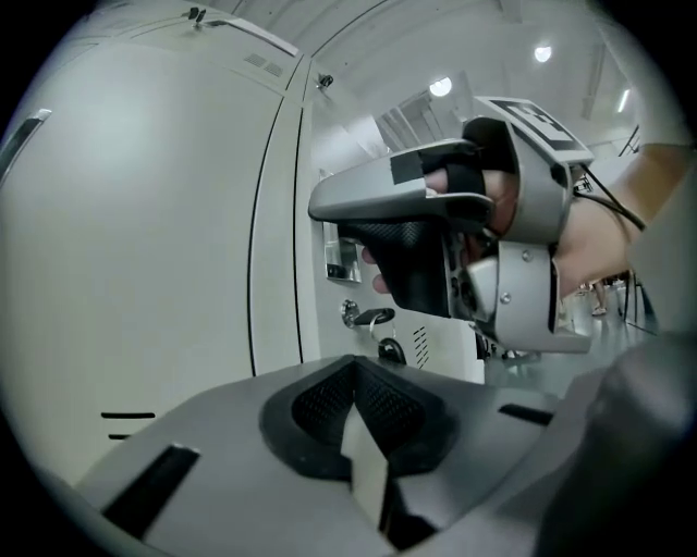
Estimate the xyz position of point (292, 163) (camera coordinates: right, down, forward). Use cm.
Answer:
(-5.7, -11.1, 13.6)

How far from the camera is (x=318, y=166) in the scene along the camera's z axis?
15.7cm

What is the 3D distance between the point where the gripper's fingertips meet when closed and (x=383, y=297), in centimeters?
9.2

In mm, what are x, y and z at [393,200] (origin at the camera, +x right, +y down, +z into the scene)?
(21, -38, 75)

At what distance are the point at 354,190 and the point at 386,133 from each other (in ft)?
14.211

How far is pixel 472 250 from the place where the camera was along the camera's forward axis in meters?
0.104

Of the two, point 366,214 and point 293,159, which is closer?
point 366,214

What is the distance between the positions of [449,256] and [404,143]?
4963 millimetres

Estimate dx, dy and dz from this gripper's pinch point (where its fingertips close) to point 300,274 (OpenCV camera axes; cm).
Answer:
(-4.7, -5.6, 1.0)

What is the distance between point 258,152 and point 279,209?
0.072 meters

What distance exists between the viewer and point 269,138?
11.9cm

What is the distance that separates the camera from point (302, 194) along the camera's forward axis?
0.130 meters

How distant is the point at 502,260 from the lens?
0.061 m

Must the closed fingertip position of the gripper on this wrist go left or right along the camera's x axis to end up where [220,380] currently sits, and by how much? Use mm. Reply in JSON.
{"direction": "left", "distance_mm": 90}

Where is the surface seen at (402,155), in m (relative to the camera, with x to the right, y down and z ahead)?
(0.025, -0.060, 0.068)

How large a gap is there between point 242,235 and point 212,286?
40mm

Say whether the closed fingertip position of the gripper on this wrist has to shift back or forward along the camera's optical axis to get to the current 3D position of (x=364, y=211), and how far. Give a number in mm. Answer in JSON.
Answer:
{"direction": "back", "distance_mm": 23}

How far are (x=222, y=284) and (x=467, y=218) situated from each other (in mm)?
153

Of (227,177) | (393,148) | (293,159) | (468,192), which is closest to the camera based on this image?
(468,192)

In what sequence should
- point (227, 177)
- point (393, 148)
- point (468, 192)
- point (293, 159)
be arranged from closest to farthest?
point (468, 192), point (227, 177), point (293, 159), point (393, 148)

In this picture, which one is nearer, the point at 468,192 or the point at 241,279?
the point at 468,192

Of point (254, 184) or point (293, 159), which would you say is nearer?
point (254, 184)

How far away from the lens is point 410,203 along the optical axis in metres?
0.074

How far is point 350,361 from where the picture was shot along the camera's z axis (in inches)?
3.89

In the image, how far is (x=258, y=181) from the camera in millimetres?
107

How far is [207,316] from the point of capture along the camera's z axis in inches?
3.23
